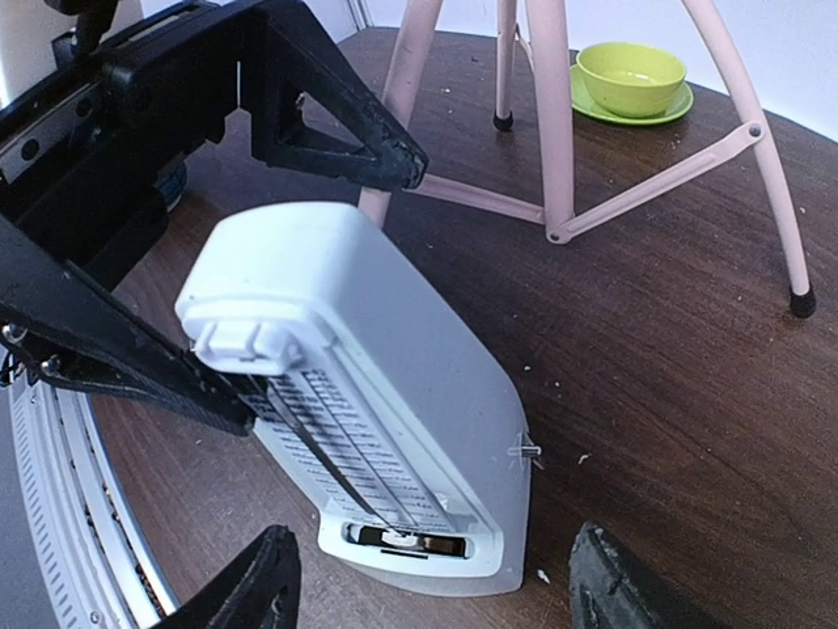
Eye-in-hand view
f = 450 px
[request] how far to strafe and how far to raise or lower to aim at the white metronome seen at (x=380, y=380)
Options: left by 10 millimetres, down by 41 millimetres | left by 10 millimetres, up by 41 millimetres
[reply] left by 10 millimetres, up by 41 millimetres
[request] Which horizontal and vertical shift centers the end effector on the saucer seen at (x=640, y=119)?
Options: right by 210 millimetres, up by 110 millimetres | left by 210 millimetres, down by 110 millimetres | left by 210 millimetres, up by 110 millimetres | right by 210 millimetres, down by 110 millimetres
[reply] right by 210 millimetres, up by 110 millimetres
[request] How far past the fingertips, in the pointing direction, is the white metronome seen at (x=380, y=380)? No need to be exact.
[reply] 10 millimetres
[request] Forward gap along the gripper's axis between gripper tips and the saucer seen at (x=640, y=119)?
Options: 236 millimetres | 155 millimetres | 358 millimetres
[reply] 358 millimetres
